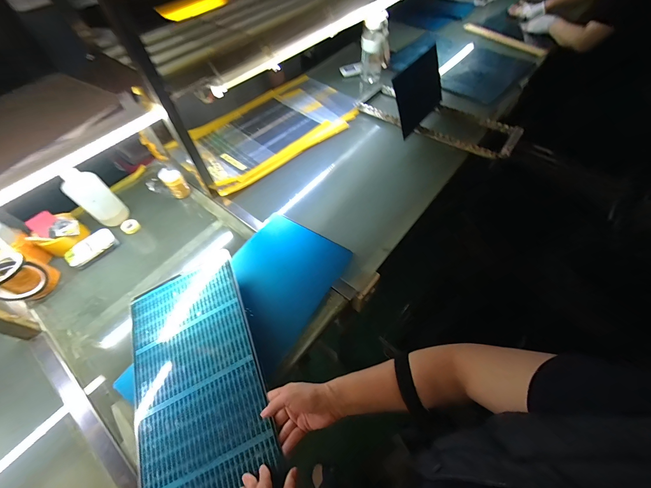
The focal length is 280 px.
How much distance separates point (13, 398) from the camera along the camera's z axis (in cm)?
84.9

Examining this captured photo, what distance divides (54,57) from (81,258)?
3.902ft

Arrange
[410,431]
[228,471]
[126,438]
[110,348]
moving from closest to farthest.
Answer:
[410,431] → [228,471] → [126,438] → [110,348]

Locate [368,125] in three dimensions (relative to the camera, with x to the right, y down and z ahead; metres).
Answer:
(0.165, -0.452, 1.052)

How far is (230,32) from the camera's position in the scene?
28.50 inches

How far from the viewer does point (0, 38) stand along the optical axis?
166.4 centimetres

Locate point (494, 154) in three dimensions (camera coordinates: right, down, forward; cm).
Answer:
(52.6, -27.7, 85.9)

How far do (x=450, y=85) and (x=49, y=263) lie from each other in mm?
1754

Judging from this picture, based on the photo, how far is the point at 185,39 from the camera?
706 millimetres

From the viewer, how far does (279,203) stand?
1121 mm

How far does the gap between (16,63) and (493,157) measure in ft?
9.163

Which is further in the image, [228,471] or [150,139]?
[150,139]

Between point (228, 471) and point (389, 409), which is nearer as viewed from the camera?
point (389, 409)

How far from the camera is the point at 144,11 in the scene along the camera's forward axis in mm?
1930

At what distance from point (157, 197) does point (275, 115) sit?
52.8 centimetres

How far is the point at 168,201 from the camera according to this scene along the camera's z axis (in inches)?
34.02

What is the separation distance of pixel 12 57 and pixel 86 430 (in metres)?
2.487

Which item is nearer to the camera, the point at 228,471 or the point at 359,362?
the point at 228,471

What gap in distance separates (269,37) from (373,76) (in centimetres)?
66.6

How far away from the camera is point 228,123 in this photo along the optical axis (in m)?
1.018

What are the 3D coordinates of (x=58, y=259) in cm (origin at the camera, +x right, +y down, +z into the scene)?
(-69.7, 4.1, 72.3)

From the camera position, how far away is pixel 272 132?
3.294ft

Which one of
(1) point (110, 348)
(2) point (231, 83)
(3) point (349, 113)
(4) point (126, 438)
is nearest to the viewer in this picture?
(4) point (126, 438)
